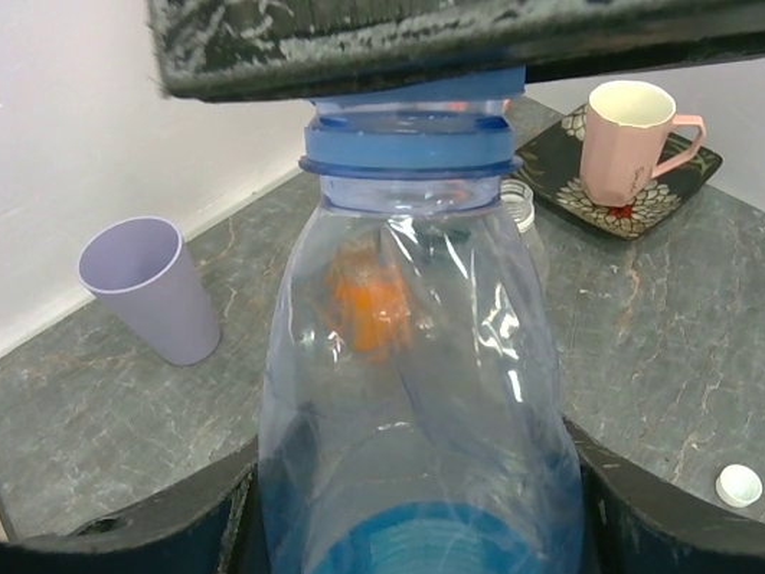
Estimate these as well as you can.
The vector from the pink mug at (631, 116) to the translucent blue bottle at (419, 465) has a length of 0.570 m.
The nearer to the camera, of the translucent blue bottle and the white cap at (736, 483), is the translucent blue bottle.
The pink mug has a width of 0.118 m.
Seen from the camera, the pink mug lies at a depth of 0.558 m.
